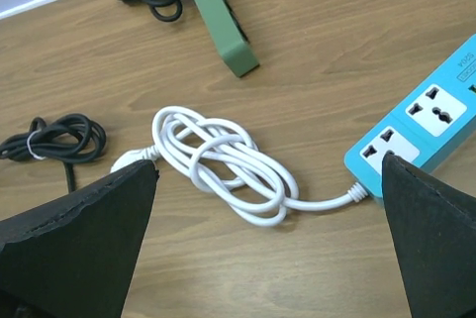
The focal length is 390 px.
Query: Find the depth of the small teal adapter at pixel <464, 90>. (Unit: cm)
Result: 30
Query: lateral delta fingertips to the small teal adapter at pixel <464, 90>
(Unit: cm) Positive means right.
Result: 15
